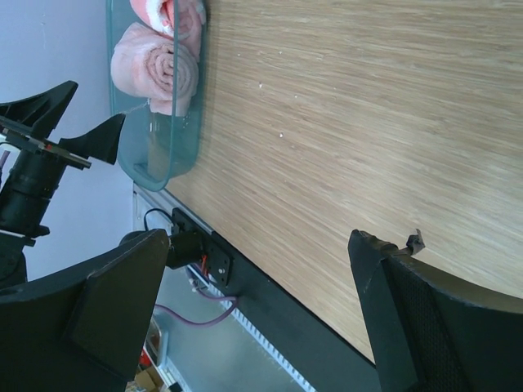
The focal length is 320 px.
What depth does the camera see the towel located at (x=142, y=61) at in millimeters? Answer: 458
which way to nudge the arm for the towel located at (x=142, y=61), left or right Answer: left
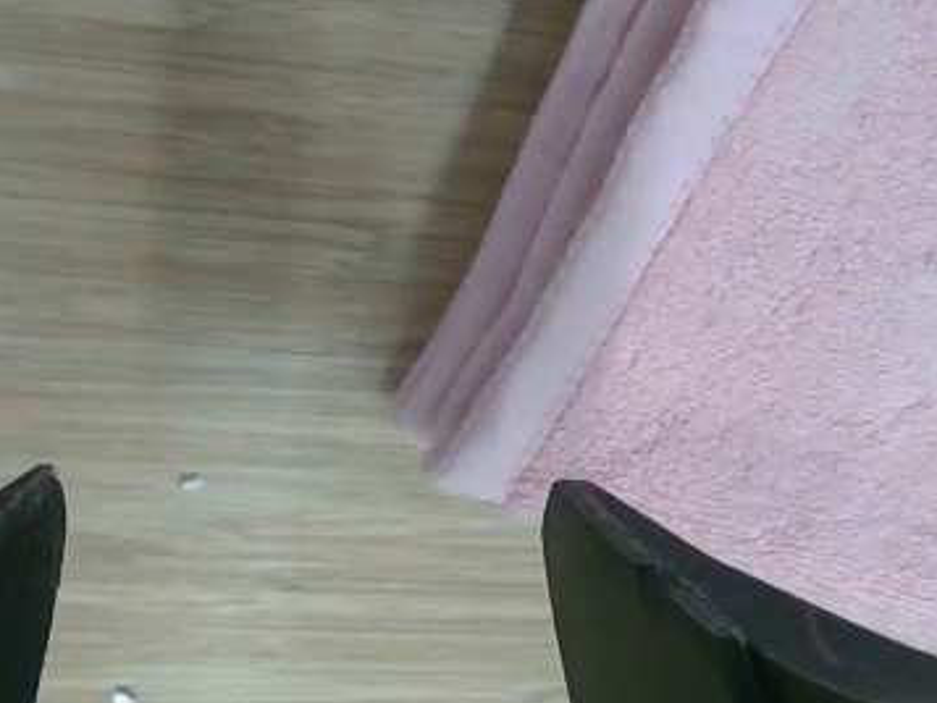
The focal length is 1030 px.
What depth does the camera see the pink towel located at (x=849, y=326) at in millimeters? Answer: 196
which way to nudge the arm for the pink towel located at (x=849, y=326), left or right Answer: right
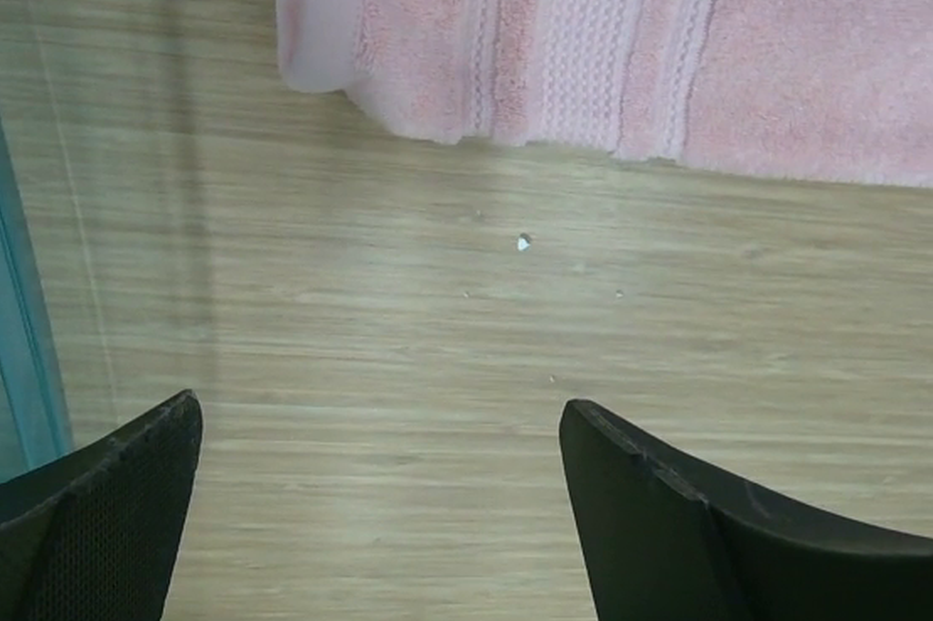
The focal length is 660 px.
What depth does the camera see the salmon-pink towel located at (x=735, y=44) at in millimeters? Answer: 208
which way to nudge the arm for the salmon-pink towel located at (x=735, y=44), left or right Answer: right
